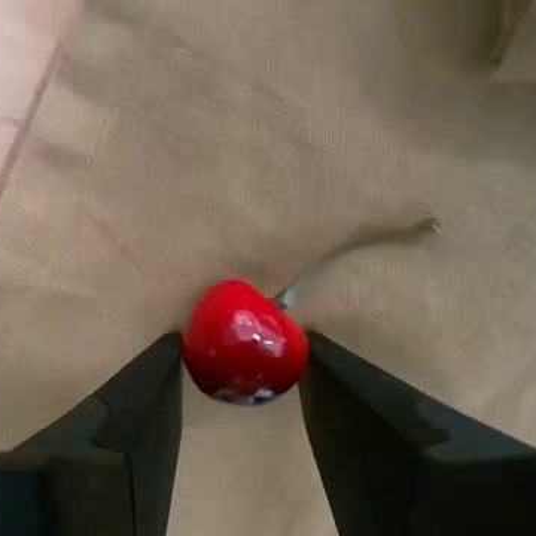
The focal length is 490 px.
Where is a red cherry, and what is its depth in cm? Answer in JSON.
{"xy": [246, 343], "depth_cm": 9.3}
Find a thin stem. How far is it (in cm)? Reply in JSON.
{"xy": [356, 244], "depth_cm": 9.7}
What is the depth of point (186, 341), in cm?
10.1
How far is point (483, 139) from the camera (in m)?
0.09
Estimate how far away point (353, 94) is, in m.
0.09
